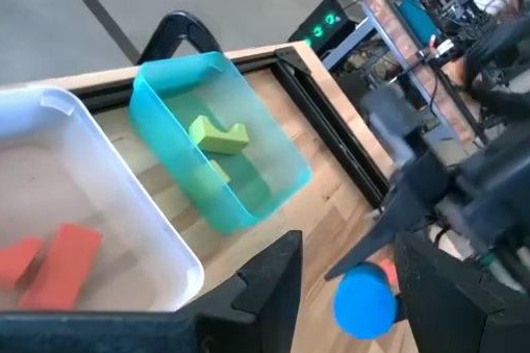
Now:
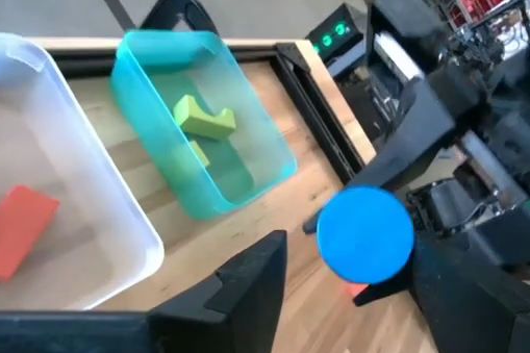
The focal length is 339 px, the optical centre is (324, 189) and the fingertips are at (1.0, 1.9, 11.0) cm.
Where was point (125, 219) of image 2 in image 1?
[162, 242]
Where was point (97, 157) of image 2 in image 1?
[130, 186]
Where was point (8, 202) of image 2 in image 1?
[58, 240]
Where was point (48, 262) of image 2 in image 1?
[100, 291]
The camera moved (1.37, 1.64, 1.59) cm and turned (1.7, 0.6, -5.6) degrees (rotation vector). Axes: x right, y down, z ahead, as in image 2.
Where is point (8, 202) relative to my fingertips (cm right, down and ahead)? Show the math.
Same point in image 1: (58, 240)
Lens distortion: small
Corrected for the turn = (58, 240) rotated by (-1.7, -0.6, 5.6) degrees = (47, 224)
Disparity in x = 47 - 8 = 39 px
Pixels from centre = 47 - 324 = -277 px
Depth = (focal length × move right - pixels from centre × move ahead) / disparity = (339 × 1.37 - (-277) × 1.59) / 39 = (464.43 - (-440.43)) / 39 = 904.86 / 39 = 23.2 cm
Right of the camera ≈ -21.9 cm
Down from the camera ≈ 0.9 cm
Offset = (right, down, depth) - fingertips = (-21.9, 0.9, 23.2) - (1.0, 1.9, 11.0) = (-22.9, -1.0, 12.2) cm
Between the fingers? no
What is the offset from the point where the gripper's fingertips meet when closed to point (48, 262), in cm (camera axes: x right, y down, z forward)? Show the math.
Same point in image 1: (100, 291)
Lens distortion: small
Corrected for the turn = (100, 291) rotated by (-1.7, -0.6, 5.6) degrees = (83, 280)
Disparity in x = 83 - 48 = 35 px
Pixels from centre = 83 - 324 = -241 px
Depth = (focal length × move right - pixels from centre × move ahead) / disparity = (339 × 1.37 - (-241) × 1.59) / 35 = (464.43 - (-383.19)) / 35 = 847.62 / 35 = 24.2 cm
Right of the camera ≈ -20.0 cm
Down from the camera ≈ 5.3 cm
Offset = (right, down, depth) - fingertips = (-20.0, 5.3, 24.2) - (1.0, 1.9, 11.0) = (-21.0, 3.4, 13.2) cm
Between the fingers? no
